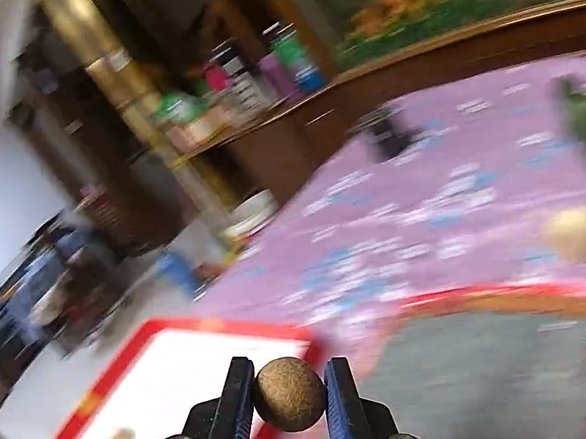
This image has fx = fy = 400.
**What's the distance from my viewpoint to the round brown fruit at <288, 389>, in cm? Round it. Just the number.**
11

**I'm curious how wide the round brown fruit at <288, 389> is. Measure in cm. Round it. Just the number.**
2

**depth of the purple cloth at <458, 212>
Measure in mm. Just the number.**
359

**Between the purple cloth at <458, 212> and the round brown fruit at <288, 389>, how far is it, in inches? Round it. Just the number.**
12

